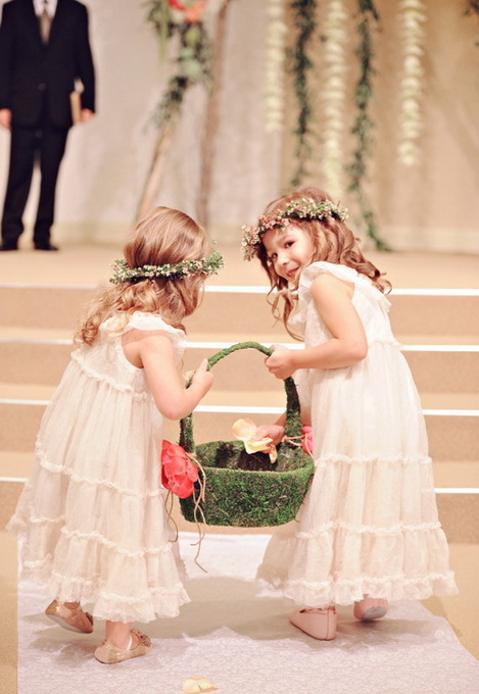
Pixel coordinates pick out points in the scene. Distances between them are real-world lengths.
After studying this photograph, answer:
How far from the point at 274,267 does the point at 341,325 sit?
572mm

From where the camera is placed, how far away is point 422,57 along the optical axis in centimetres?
1469

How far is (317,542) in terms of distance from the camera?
18.2 ft

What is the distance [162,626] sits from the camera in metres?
5.94

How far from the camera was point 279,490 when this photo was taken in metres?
5.21

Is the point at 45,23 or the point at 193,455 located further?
the point at 45,23

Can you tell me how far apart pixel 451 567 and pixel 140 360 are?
228 cm

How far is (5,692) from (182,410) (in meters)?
0.87

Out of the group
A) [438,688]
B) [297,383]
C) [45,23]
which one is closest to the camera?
[438,688]

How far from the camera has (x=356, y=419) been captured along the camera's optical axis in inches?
222

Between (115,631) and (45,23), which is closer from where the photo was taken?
(115,631)

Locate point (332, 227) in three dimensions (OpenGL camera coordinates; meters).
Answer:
(0.29, 0.37, -5.97)

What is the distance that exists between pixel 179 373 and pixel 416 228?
31.8 ft

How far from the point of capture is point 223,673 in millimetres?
5266

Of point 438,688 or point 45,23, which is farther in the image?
point 45,23

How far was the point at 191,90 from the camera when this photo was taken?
14.4 metres

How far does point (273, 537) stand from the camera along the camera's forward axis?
6102mm

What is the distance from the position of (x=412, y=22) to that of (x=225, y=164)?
2299mm

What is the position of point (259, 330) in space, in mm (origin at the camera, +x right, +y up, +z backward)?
(102, 84, -9555)

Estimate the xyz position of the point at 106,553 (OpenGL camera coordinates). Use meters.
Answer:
(-0.36, -0.57, -5.25)

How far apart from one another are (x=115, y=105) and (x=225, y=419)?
6856mm

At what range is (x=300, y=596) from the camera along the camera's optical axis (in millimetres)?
5512

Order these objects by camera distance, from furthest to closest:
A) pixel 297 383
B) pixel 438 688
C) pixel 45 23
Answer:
1. pixel 45 23
2. pixel 297 383
3. pixel 438 688
